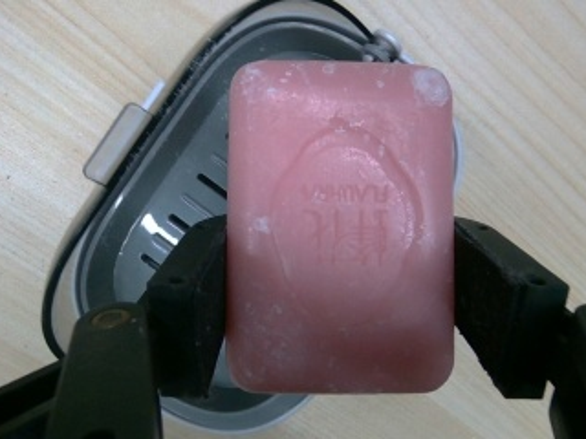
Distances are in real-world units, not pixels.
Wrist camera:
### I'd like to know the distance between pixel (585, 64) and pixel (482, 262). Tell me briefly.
Best guess: 0.152m.

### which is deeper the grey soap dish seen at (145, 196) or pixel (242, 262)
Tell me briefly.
I think the grey soap dish seen at (145, 196).

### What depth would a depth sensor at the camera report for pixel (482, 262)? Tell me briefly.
0.079m or so.

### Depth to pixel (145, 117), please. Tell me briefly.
0.126m or so.

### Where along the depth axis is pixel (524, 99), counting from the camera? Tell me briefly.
Depth: 0.172m.

